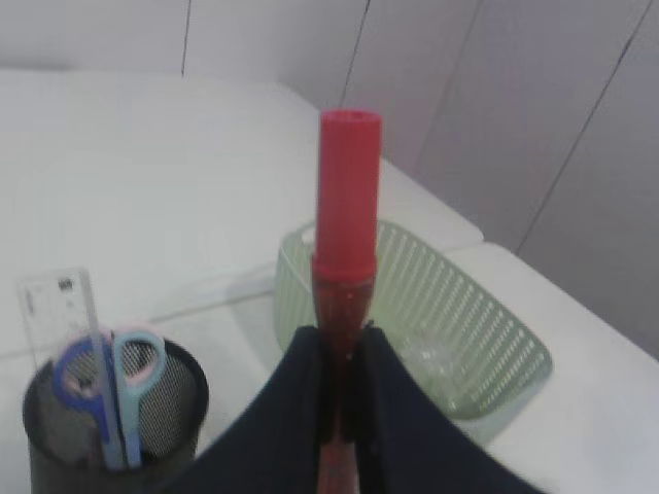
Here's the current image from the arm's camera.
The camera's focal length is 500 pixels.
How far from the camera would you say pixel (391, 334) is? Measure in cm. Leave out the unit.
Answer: 49.4
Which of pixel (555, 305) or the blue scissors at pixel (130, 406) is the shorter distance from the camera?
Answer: blue scissors at pixel (130, 406)
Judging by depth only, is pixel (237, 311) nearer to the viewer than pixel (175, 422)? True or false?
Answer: False.
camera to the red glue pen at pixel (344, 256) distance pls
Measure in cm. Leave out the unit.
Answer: 10.0
